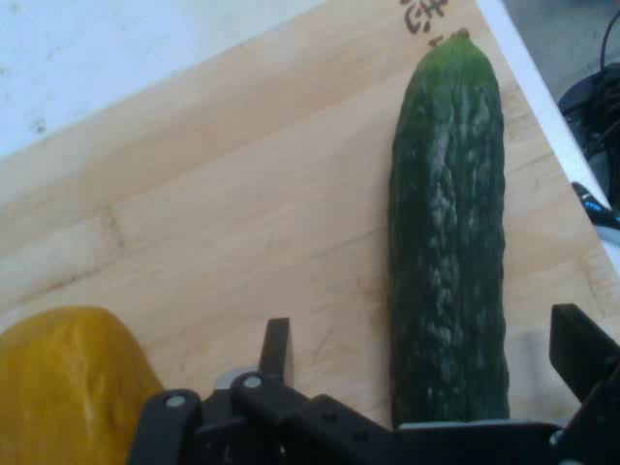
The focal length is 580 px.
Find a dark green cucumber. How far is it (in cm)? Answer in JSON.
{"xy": [450, 224], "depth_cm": 19.1}
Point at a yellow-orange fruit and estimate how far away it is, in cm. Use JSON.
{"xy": [67, 388], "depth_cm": 19.7}
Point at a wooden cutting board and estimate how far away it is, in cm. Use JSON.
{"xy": [242, 195], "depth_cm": 24.8}
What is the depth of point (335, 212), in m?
0.239
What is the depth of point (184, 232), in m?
0.250
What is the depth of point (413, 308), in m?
0.192
